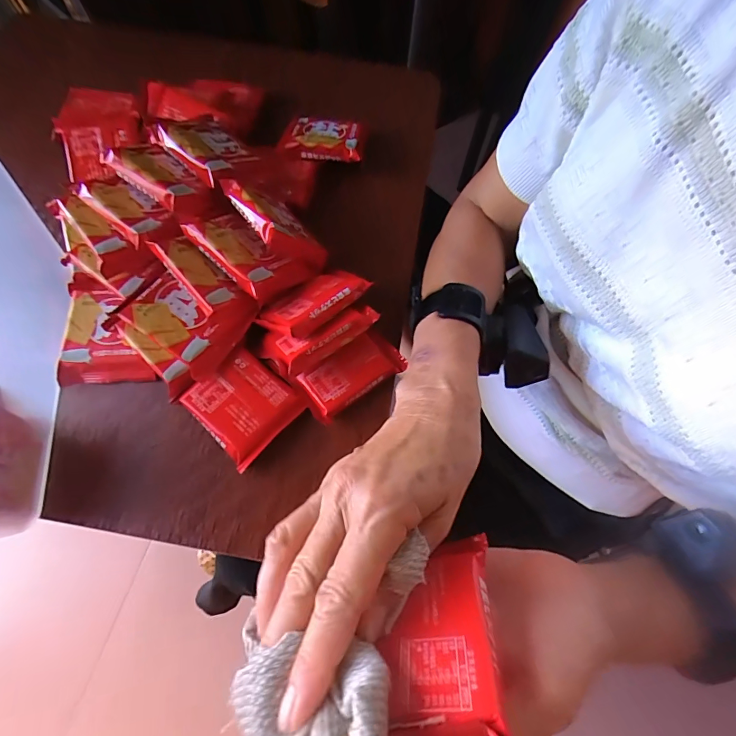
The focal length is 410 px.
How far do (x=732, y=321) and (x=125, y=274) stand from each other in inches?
16.53

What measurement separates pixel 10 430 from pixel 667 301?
427mm

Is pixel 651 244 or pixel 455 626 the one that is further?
pixel 651 244

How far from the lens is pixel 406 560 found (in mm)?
183

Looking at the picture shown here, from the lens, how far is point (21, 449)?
30.4 cm

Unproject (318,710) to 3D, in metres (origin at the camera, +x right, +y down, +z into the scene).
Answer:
(-0.019, 0.131, 0.156)

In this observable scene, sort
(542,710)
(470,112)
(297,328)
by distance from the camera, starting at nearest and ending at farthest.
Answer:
(542,710) → (297,328) → (470,112)

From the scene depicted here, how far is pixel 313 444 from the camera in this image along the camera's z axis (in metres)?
0.35

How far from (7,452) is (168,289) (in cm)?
16.2

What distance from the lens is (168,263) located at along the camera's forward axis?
32.5cm

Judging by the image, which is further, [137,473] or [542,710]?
[137,473]

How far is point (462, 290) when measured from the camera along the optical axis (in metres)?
0.29

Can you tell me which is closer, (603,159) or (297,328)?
(603,159)

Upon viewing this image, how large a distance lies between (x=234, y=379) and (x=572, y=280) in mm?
266

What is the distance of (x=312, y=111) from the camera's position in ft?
2.15

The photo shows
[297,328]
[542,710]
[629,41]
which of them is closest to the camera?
[542,710]

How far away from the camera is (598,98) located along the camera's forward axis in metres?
0.23

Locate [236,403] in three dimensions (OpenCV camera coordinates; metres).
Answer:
(-0.109, 0.030, 0.339)

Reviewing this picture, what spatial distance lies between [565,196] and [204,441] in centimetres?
31.9

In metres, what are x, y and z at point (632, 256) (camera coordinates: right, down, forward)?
(0.143, -0.060, 0.220)

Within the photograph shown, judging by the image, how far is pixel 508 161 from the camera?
0.966 feet

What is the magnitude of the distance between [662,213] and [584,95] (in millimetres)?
93

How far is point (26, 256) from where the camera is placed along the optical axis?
0.35 meters
